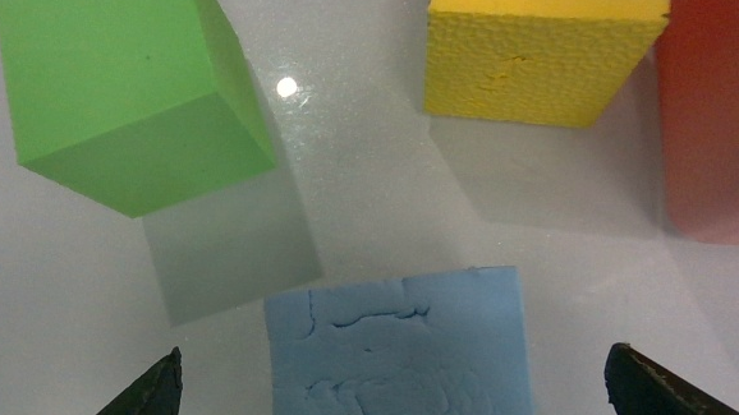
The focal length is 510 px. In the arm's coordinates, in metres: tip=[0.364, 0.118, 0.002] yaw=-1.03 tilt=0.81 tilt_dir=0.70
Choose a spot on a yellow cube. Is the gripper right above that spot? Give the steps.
Yellow cube: at (547, 24)
Spot straight below the gripper: (375, 364)
Gap right in the image ≈ 0.046 m
Gap up in the image ≈ 0.089 m
Image right, in the arm's axes = (cos(yaw), sin(yaw)) = (cos(-1.03), sin(-1.03)) = (0.515, -0.857)
Image up, in the arm's axes = (-sin(yaw), cos(yaw)) = (0.857, 0.515)
Move = gap right * image right + gap up * image up = 0.046 * (0.515, -0.857) + 0.089 * (0.857, 0.515) = (0.100, 0.006) m
Goal = tip + move = (0.364, 0.118) + (0.100, 0.006) = (0.464, 0.124) m
Distance to move = sqrt(0.100^2 + 0.006^2) = 0.100 m
Lined up (within 0.02 m)? 0.100 >= 0.02, so no
